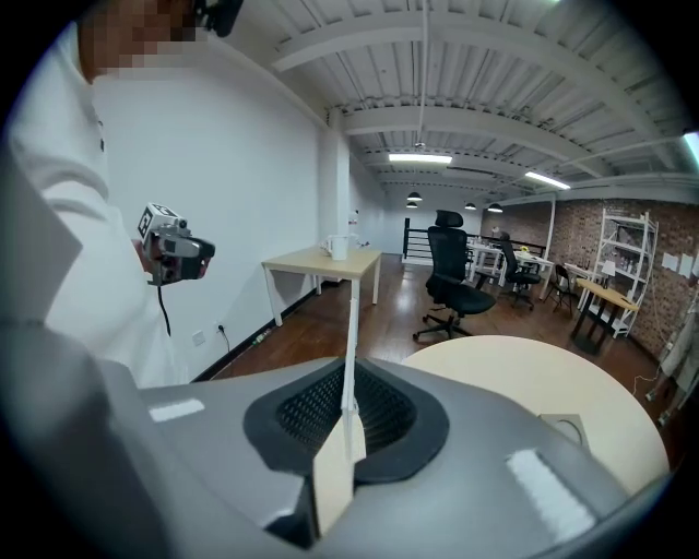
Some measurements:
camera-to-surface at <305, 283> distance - 2.20 m.
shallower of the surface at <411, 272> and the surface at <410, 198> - The surface at <411, 272>.
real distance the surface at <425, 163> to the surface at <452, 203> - 2.14 m.
